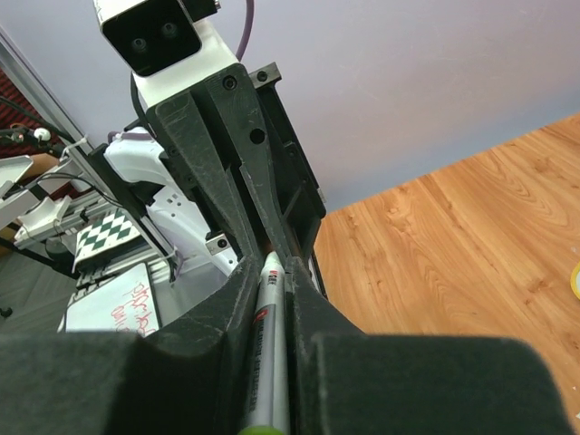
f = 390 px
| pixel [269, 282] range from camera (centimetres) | 12.6 |
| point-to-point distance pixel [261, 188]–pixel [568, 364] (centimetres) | 45.9 |
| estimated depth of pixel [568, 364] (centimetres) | 44.2 |
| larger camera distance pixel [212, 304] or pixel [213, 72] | pixel [213, 72] |
